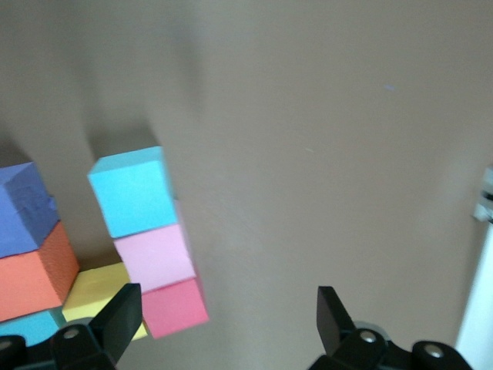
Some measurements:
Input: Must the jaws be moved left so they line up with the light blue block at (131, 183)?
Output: Yes.
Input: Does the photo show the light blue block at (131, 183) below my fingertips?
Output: No.
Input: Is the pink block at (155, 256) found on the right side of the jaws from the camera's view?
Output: No.
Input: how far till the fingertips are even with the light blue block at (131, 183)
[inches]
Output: Still 3.5 inches.
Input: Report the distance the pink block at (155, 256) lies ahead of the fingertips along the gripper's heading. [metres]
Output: Approximately 0.110 metres.
